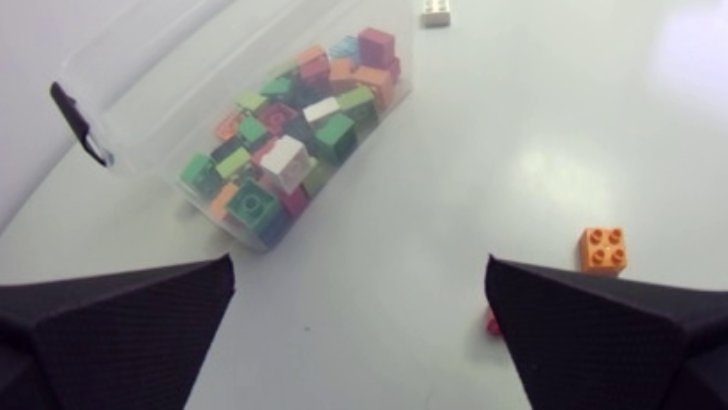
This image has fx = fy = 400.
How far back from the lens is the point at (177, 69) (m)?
~0.33 m
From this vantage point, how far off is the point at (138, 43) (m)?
~0.28 m
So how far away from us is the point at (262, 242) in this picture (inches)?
~12 in
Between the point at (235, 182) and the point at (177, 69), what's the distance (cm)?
~16 cm
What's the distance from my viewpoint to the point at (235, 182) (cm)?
~25 cm
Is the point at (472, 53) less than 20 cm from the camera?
no
